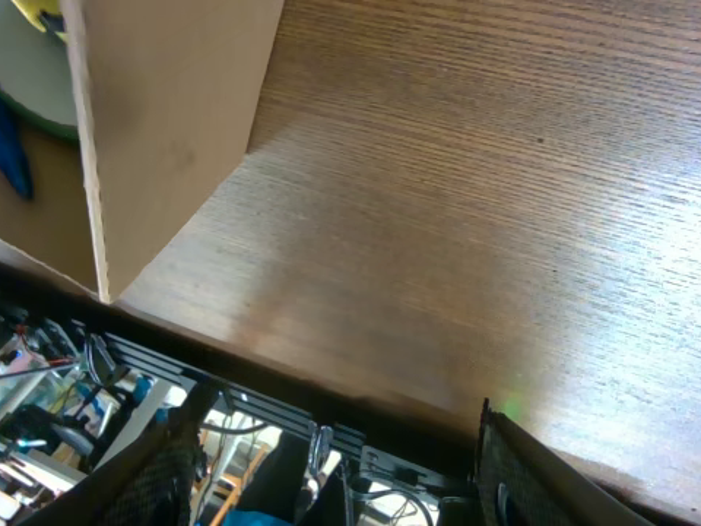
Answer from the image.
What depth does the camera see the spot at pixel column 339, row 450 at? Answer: Roughly 38.6 centimeters
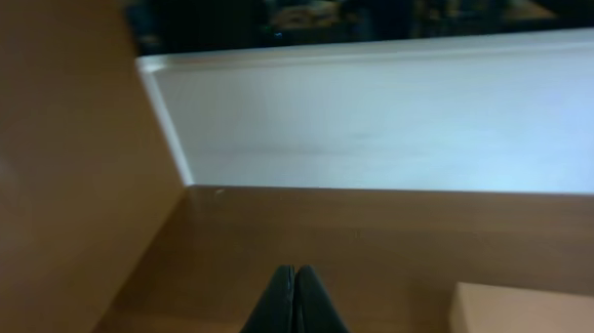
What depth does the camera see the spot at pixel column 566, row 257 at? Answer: Roughly 68.2 centimeters
